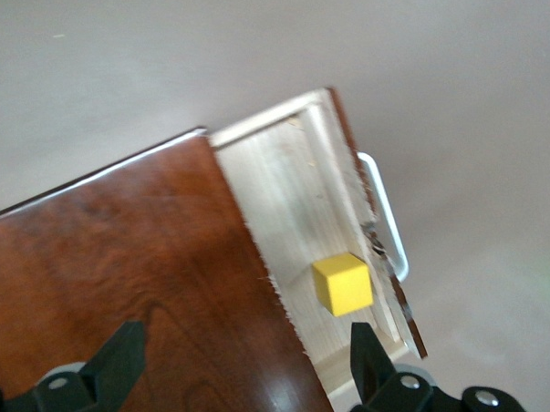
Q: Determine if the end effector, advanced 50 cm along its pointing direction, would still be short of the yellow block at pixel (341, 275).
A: no
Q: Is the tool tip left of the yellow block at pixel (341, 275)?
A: yes
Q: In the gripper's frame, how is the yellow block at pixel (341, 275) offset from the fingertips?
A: right by 8.7 cm, down by 4.2 cm, forward by 21.5 cm
